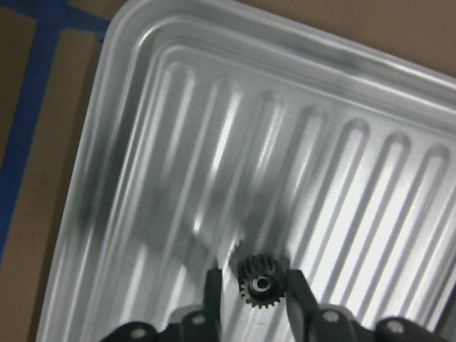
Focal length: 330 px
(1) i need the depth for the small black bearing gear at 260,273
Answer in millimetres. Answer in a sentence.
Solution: The distance between the lens and the small black bearing gear at 260,273 is 146 mm.
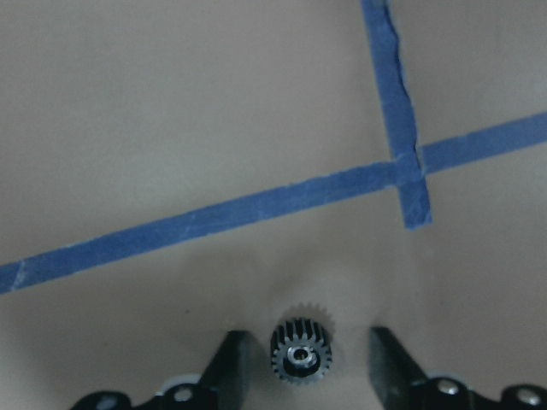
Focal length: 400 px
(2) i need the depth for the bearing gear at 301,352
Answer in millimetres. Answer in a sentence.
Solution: The distance between the lens and the bearing gear at 301,352 is 144 mm.
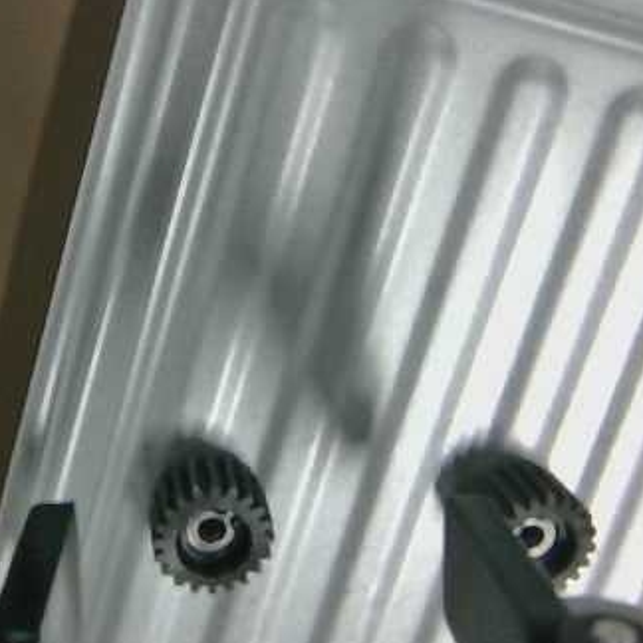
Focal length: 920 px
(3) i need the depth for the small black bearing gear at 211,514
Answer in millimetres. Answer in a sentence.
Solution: The distance between the lens and the small black bearing gear at 211,514 is 163 mm.
